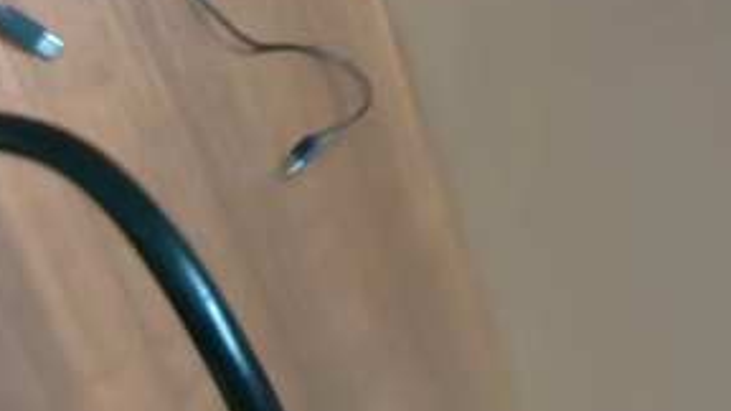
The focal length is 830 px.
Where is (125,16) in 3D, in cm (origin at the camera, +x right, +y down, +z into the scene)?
(-15.1, -11.8, 51.5)

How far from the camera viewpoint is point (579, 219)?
67.3 cm

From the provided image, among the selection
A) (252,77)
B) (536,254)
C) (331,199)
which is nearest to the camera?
(252,77)

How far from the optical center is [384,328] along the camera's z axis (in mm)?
665

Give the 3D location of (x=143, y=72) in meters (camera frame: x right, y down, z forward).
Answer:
(-0.141, -0.084, 0.520)

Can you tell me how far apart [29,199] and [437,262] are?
373 mm

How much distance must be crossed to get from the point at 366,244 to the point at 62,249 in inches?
10.24

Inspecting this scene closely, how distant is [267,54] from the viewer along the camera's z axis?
23.76 inches

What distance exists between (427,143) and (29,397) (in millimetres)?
409

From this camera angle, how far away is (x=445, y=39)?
69.0 centimetres

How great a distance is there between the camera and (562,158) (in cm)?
66.4

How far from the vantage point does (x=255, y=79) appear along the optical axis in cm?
59.0

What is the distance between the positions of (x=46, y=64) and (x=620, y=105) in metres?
0.401

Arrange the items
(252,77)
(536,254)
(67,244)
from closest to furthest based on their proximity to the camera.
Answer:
(67,244)
(252,77)
(536,254)

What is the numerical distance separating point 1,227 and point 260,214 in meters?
0.186

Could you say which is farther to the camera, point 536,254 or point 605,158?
point 536,254

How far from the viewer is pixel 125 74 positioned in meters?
0.511

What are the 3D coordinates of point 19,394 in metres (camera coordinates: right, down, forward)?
(-0.188, 0.102, 0.439)

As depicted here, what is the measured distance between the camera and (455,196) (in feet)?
2.430

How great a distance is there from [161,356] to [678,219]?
1.274 feet

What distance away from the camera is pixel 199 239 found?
54.0cm

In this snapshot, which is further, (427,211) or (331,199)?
(427,211)

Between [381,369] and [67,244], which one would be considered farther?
[381,369]
